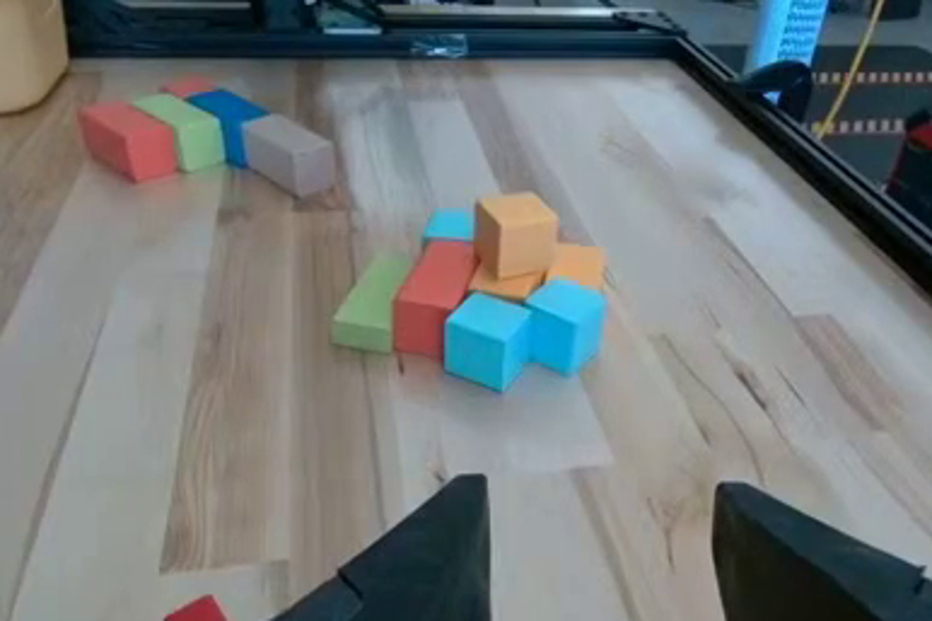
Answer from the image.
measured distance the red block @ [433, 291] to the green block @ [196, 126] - 24.6 centimetres.
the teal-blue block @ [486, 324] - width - 3.9 centimetres.
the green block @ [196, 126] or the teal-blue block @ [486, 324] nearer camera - The teal-blue block.
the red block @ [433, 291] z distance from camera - 36.2 centimetres.
